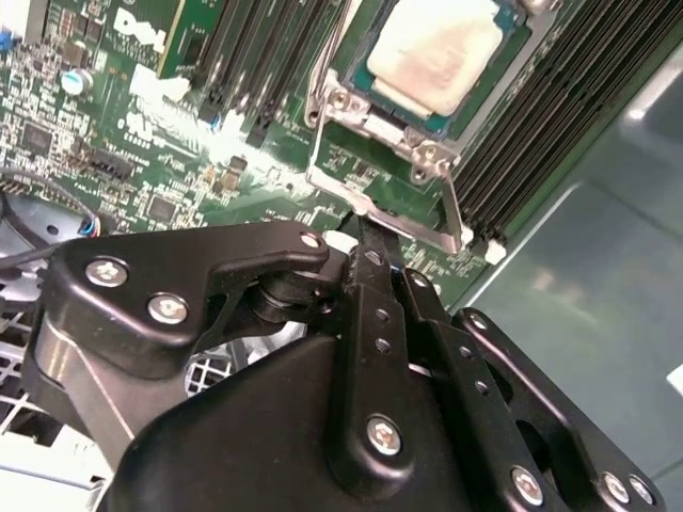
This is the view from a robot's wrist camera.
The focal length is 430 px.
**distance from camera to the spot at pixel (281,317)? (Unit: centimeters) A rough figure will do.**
Looks like 11 centimeters.

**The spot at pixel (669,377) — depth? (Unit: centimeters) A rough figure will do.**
Roughly 13 centimeters from the viewpoint.

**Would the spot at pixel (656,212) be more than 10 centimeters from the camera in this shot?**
Yes.

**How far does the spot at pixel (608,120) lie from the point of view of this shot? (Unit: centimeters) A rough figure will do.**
19 centimeters.

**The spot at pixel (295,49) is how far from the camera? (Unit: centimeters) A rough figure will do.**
Around 17 centimeters.

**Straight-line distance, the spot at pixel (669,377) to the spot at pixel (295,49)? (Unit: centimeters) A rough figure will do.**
roughly 17 centimeters

